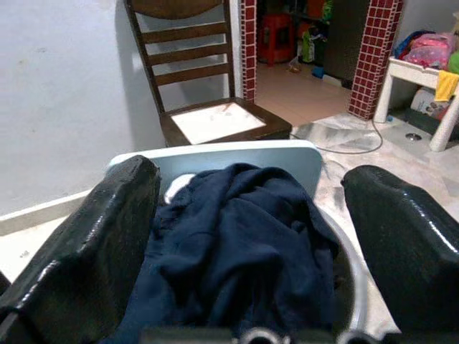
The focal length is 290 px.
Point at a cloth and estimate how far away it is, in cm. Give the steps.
Position in the image: (448, 80)
Edges: (444, 101), (449, 72)
Size in the image = sqrt((449 - 444)^2 + (101 - 72)^2) = 29 px
Physical size: about 14.4 cm
Distance from the camera = focal length * physical size / size in the image = 290 * 14.4 / 29 = 144.0 cm
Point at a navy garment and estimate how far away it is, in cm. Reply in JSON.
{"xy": [241, 249], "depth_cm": 25.4}
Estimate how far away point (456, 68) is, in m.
1.46
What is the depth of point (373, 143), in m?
1.71
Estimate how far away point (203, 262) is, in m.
0.24
